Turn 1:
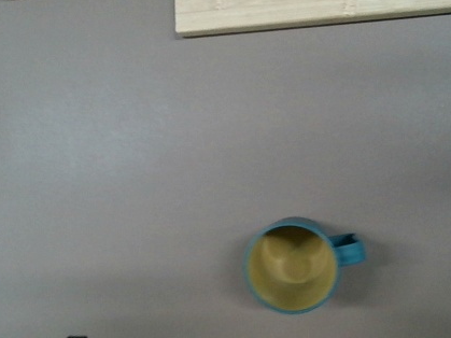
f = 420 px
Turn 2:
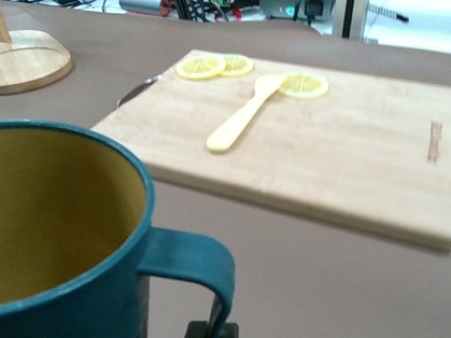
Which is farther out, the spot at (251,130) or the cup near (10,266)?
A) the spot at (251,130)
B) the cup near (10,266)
A) the spot at (251,130)
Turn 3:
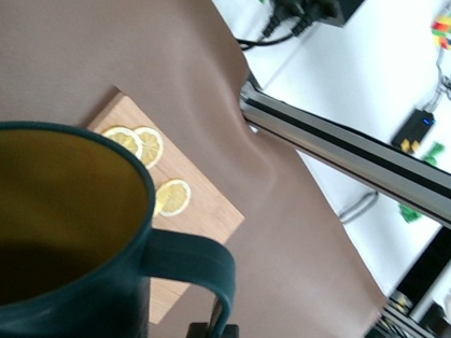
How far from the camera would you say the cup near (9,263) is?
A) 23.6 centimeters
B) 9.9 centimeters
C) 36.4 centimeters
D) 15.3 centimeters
D) 15.3 centimeters
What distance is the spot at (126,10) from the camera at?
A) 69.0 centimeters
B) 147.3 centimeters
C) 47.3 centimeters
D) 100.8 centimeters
C) 47.3 centimeters
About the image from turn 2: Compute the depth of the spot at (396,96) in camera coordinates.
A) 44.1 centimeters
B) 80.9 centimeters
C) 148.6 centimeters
A) 44.1 centimeters
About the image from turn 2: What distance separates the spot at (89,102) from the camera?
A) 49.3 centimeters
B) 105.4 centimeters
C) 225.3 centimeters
A) 49.3 centimeters
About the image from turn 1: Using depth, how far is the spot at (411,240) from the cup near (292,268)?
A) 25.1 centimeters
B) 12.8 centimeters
B) 12.8 centimeters
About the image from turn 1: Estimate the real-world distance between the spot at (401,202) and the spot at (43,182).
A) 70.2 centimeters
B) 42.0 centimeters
B) 42.0 centimeters
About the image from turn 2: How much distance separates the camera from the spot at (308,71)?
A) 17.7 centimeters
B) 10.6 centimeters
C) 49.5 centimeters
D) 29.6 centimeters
C) 49.5 centimeters
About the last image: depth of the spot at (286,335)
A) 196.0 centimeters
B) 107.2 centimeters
B) 107.2 centimeters
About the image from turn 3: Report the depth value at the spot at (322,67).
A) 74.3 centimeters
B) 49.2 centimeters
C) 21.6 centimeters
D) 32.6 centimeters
A) 74.3 centimeters
